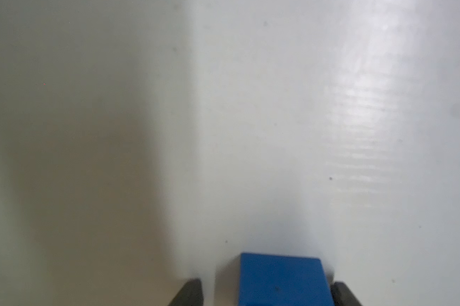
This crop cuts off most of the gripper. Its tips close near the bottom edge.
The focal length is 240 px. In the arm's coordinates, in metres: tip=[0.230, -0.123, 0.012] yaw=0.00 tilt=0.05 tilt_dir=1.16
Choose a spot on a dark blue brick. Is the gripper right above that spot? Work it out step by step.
Dark blue brick: at (285, 291)
Spot straight below the gripper: (265, 293)
Gap right in the image: about 0.006 m
Gap up in the image: about 0.016 m
Image right, in the arm's axes = (cos(yaw), sin(yaw)) = (cos(0.00), sin(0.00)) = (1.000, 0.000)
Image up, in the arm's axes = (-sin(yaw), cos(yaw)) = (0.000, 1.000)
Move = gap right * image right + gap up * image up = 0.006 * (1.000, 0.000) + 0.016 * (0.000, 1.000) = (0.006, 0.016) m
Goal = tip + move = (0.230, -0.123) + (0.006, 0.016) = (0.236, -0.107) m
Length of the move = sqrt(0.006^2 + 0.016^2) = 0.017 m
Lined up (within 0.02 m)? 0.017 < 0.02, so yes
